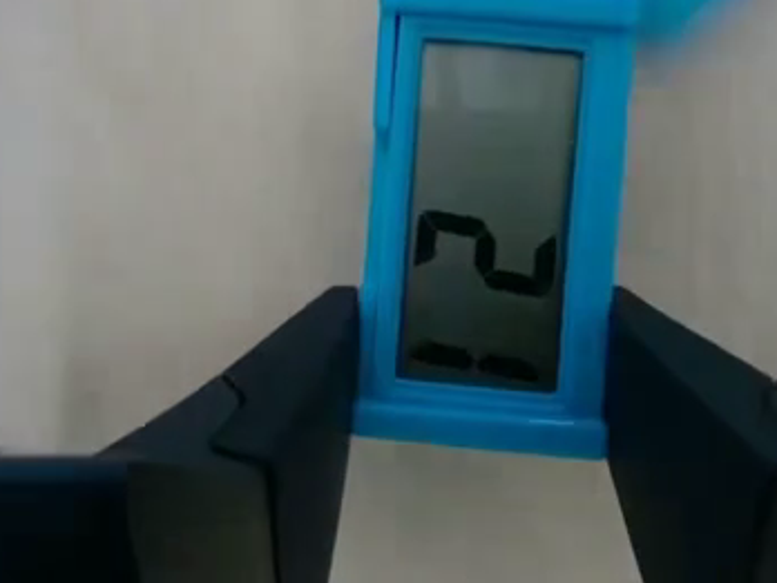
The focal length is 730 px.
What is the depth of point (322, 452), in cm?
7.7
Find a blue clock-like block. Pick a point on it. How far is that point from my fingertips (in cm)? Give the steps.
Where the fingertips would meet: pixel (468, 319), depth ≈ 11.0 cm
Blue clock-like block: pixel (557, 18), depth ≈ 9.3 cm
Forward = object depth - fingertip depth = 9.3 - 11.0 = -1.7 cm
Right of the fingertips ≈ 1.0 cm
Down from the fingertips ≈ -4.1 cm
Total distance = sqrt(forward^2 + right^2 + down^2) = sqrt((-1.7)^2 + 1.0^2 + (-4.1)^2) = 4.5 cm
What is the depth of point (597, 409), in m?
0.094
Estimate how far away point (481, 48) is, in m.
0.097
